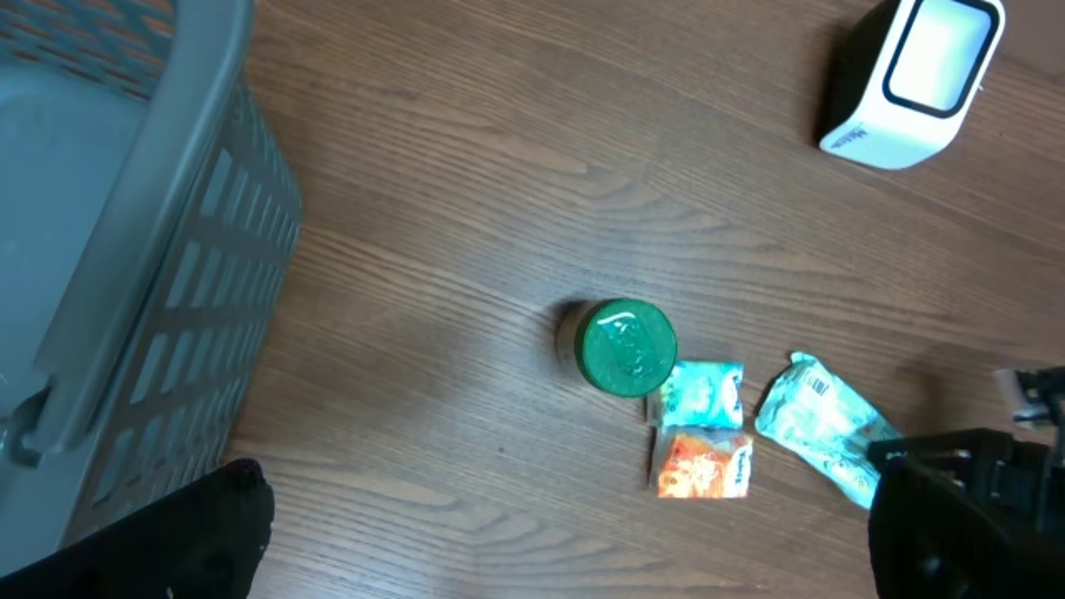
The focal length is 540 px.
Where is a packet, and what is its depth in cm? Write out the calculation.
Position in the image: (819, 418)
Endpoints: (807, 461), (857, 394)
Size in the image = √((857 − 807)² + (461 − 394)²) = 84 px
Real size ≈ 7.0 cm
Distance = focal length × real size / size in the image = 540 × 7.0 / 84 = 45.0 cm
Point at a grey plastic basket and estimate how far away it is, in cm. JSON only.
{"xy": [150, 197], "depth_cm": 13.3}
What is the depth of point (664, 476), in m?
0.41
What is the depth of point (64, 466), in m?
0.14
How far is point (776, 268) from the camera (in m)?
0.46
